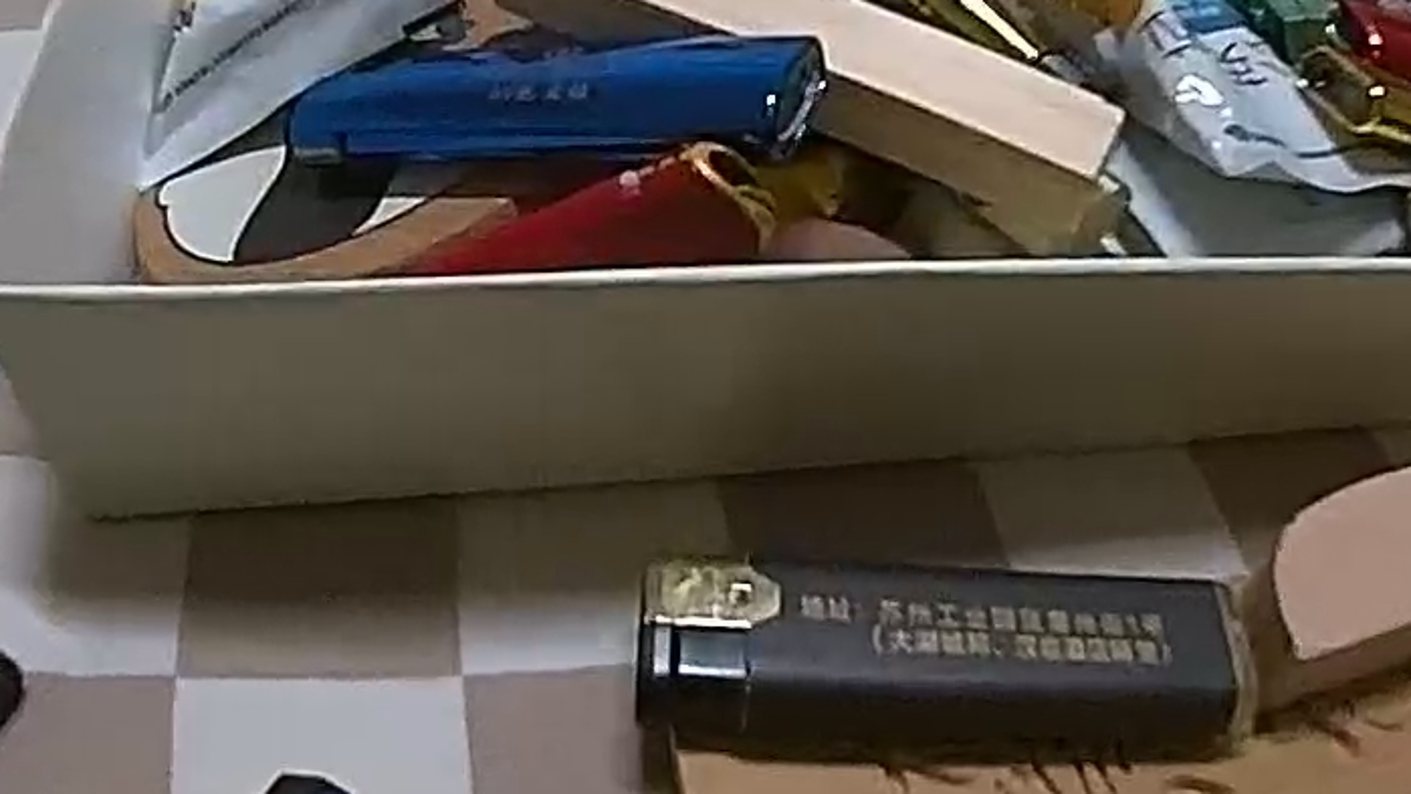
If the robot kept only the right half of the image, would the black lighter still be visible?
Yes

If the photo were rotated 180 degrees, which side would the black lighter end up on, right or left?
Left

